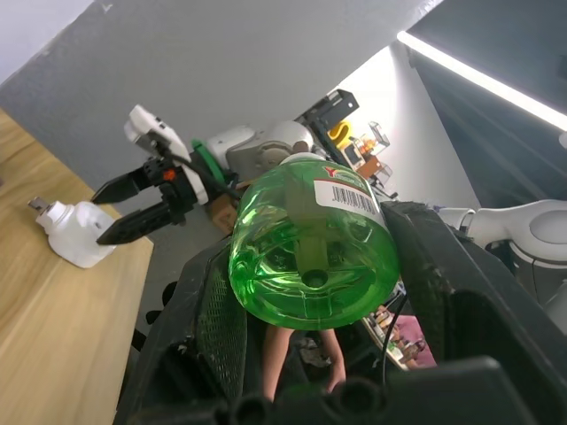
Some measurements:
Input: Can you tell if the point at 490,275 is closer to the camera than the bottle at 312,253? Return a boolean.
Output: true
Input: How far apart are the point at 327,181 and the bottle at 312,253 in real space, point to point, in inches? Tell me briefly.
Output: The 3D distance between the point at 327,181 and the bottle at 312,253 comes to 0.8 in.
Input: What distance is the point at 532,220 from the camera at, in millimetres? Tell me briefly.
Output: Seen from the camera, the point at 532,220 lies at a depth of 310 mm.
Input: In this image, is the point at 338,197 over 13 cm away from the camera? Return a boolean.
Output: false
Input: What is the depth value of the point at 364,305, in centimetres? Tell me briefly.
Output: The camera sees the point at 364,305 at a depth of 9.7 cm.
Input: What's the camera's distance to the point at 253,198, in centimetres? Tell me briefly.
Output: From where the picture was taken, the point at 253,198 is about 9.9 cm away.
